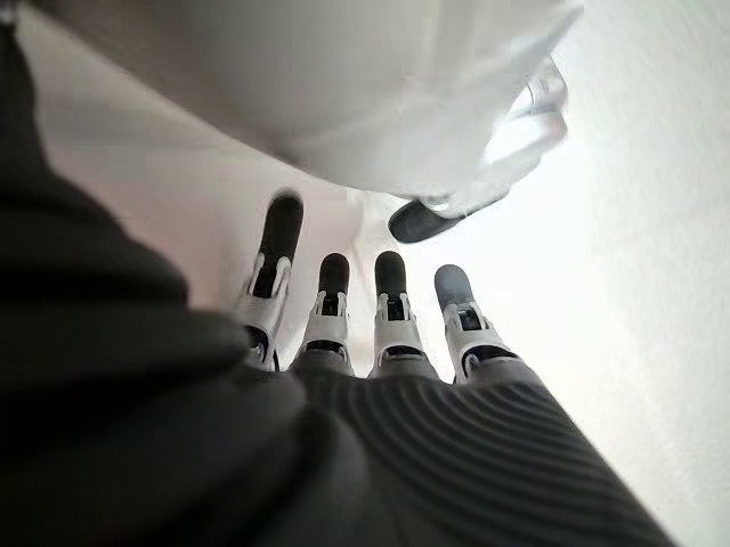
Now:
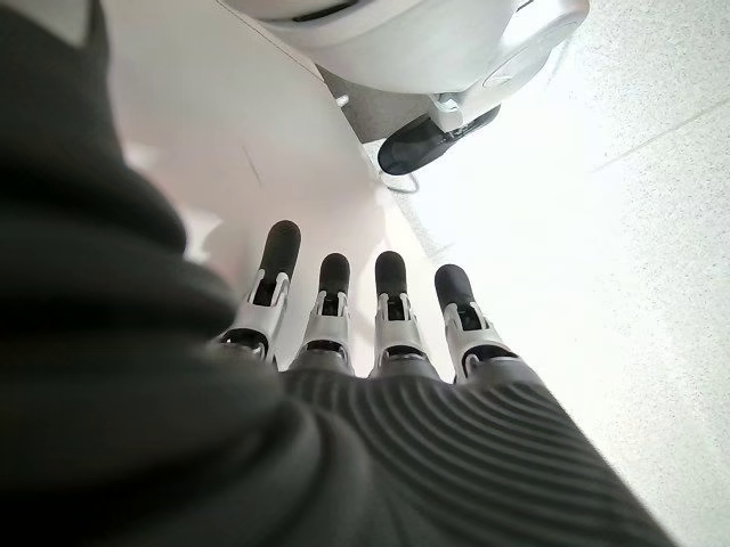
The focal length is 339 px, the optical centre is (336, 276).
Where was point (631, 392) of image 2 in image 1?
[620, 454]
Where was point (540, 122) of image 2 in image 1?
[549, 205]
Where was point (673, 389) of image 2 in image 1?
[658, 452]
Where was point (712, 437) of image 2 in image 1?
[690, 495]
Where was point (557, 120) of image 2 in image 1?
[565, 205]
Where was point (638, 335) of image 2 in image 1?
[629, 404]
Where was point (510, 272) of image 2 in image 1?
[514, 340]
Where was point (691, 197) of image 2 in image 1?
[684, 283]
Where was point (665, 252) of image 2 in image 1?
[658, 331]
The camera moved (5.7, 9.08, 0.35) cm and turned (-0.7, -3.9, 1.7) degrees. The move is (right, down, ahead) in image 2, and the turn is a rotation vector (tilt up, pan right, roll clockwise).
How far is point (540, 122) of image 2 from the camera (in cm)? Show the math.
In image 1: (549, 205)
Lens distortion: small
Corrected for the turn = (549, 205) rotated by (0.7, 3.9, -1.7) degrees = (581, 190)
Parallax in y = 190 − 122 = 68 px
Pixels from centre = 190 − 276 = -86 px
Depth = (focal length × move down − pixels from centre × move ahead) ÷ parallax = (339 × 9.08 − (-86) × 0.35) ÷ 68 = (3078.12 − (-30.1)) ÷ 68 = 3108.22 ÷ 68 = 45.7 cm
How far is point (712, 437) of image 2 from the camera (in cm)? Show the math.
In image 1: (690, 495)
Lens distortion: too large to triangulate
Estimated depth ≈ 48.8 cm
